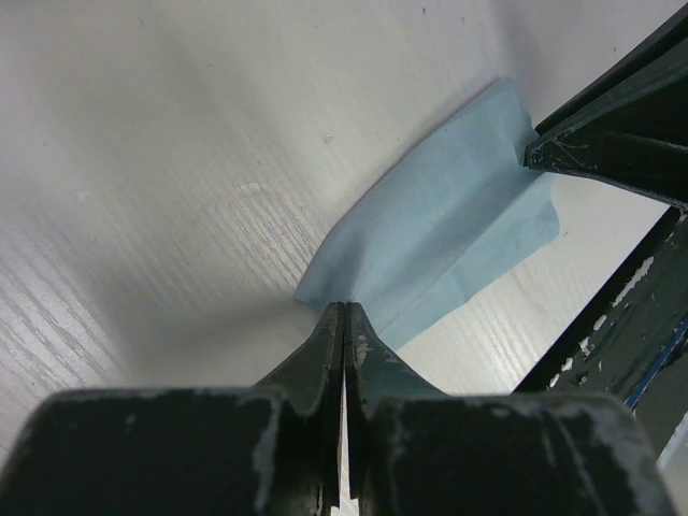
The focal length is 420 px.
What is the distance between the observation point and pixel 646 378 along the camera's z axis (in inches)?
10.05

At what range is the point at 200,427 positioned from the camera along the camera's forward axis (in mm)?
32

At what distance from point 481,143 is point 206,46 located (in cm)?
11.4

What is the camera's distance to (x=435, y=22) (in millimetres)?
171

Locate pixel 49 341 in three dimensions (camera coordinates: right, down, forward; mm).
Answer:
(-85, 24, 117)

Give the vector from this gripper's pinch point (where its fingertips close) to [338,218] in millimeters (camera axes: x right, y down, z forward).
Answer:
(-2, -33, 8)

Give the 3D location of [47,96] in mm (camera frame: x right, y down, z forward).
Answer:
(-83, -44, 114)

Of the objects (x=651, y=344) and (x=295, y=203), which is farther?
(x=651, y=344)

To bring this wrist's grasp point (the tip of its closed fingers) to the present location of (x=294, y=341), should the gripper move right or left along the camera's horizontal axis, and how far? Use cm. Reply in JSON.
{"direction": "left", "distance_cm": 1.8}

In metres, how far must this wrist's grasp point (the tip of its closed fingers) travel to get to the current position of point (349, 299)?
0.008

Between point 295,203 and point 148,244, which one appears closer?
point 148,244

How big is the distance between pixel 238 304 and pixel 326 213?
45mm

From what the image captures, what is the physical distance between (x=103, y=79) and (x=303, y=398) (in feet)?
0.36

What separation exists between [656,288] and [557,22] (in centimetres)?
17.0

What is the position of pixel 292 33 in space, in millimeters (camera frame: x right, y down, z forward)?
(-20, -77, 144)

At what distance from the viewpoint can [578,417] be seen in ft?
0.11

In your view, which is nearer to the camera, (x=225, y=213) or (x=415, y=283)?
(x=225, y=213)

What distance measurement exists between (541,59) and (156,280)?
0.647 feet

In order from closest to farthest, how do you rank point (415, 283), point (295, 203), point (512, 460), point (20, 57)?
point (512, 460) → point (20, 57) → point (295, 203) → point (415, 283)

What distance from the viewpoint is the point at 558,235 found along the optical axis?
21.5 cm

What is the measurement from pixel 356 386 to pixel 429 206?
0.355 ft

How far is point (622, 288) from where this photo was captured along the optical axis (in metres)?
0.24

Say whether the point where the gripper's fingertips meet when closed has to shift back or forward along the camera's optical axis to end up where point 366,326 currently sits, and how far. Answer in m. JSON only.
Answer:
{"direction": "back", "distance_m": 0.033}

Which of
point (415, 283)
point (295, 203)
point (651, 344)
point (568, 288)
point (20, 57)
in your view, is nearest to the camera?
point (20, 57)

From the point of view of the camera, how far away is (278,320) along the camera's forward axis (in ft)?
0.49

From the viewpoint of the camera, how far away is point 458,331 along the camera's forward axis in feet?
0.62

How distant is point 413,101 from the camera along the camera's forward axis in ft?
0.55
